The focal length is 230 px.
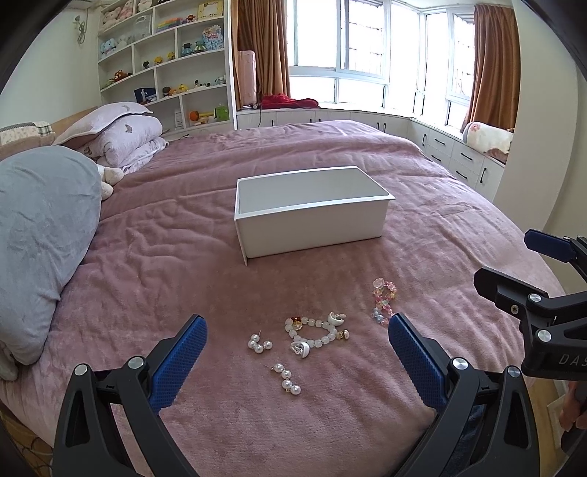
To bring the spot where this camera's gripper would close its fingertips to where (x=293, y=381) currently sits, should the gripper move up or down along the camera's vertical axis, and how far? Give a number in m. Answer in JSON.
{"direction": "down", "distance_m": 0.113}

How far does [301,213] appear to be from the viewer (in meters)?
0.371

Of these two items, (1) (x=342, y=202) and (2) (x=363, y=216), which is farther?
(2) (x=363, y=216)

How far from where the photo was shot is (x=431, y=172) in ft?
2.428

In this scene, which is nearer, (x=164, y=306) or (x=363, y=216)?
(x=164, y=306)

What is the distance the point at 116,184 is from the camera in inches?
28.39

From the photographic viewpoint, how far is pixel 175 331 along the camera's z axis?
0.292 m

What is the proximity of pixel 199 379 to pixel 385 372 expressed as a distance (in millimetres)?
226

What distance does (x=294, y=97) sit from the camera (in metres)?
2.108

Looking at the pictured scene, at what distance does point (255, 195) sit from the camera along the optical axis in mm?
504

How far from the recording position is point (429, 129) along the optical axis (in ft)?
5.435

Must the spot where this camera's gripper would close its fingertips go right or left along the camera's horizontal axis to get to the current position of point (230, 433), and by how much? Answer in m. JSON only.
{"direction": "left", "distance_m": 0.069}

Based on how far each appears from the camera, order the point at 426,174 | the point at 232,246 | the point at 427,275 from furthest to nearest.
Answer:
the point at 426,174
the point at 232,246
the point at 427,275

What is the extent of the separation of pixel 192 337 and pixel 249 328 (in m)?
0.217

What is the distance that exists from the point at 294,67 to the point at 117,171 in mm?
2190

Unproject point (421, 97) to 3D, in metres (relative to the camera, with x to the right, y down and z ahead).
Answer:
(1.708, -2.138, 2.160)

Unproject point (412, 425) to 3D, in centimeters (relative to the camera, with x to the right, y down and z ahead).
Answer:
(12.9, 18.9, 17.0)

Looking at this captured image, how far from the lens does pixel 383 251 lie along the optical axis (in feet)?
1.358

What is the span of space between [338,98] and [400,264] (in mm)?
2607

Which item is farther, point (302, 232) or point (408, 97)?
point (408, 97)

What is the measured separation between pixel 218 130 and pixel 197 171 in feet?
3.098

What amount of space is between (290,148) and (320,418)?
0.861 metres

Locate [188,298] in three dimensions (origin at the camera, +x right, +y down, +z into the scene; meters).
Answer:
(-0.181, 0.075, 0.343)

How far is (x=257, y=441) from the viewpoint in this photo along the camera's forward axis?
0.170 meters

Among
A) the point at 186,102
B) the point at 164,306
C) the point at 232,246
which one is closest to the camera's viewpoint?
the point at 164,306

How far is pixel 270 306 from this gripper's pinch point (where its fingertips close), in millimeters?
209

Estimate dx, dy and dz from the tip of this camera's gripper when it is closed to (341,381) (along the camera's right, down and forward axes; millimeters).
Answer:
(52, 112, 95)
